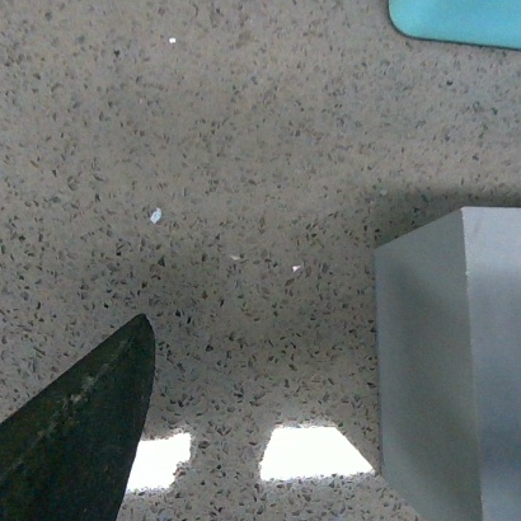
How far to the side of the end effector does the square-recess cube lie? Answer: right 1.3 inches
